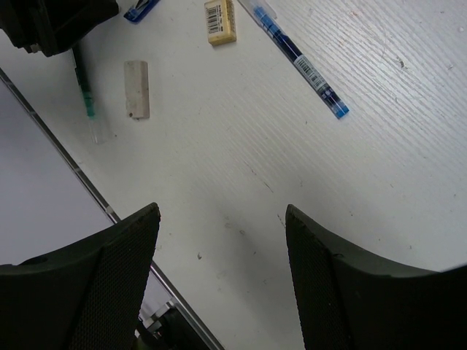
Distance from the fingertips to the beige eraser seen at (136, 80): 7 inches.
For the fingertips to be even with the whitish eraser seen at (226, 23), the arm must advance 7 inches.
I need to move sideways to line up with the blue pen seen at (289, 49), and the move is 2 inches right.
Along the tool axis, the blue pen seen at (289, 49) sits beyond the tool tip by 5 inches.
